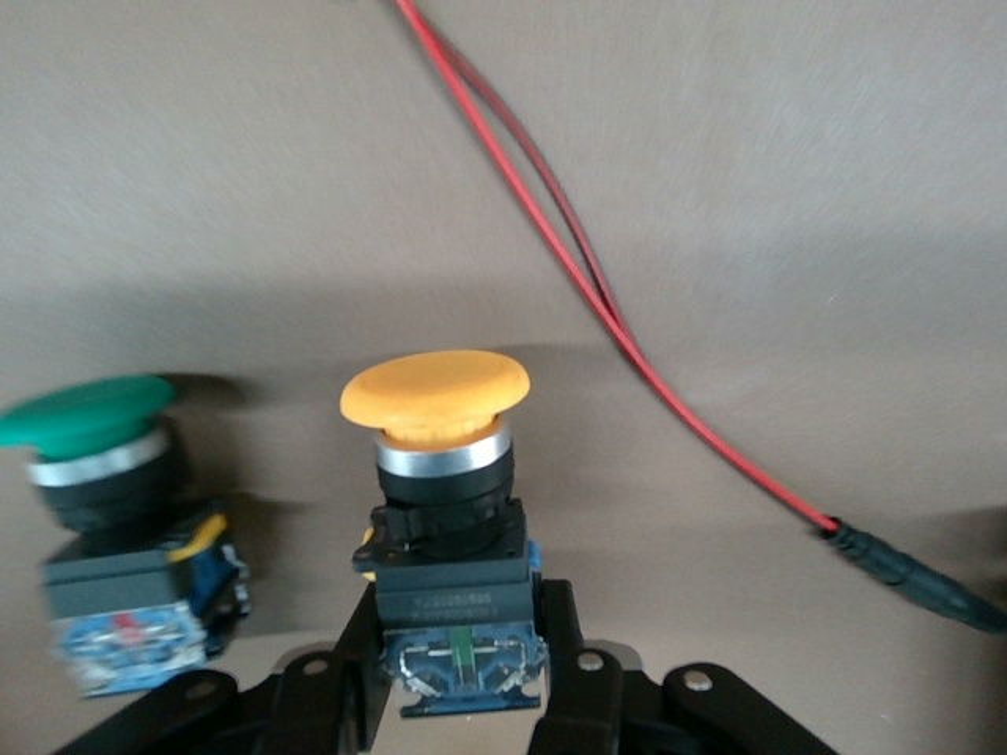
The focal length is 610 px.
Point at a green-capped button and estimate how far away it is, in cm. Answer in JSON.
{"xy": [88, 417], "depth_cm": 14.0}
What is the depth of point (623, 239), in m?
0.155
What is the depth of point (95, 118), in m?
0.149
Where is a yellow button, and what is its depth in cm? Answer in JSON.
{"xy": [431, 401], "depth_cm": 12.3}
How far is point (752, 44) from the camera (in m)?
0.144
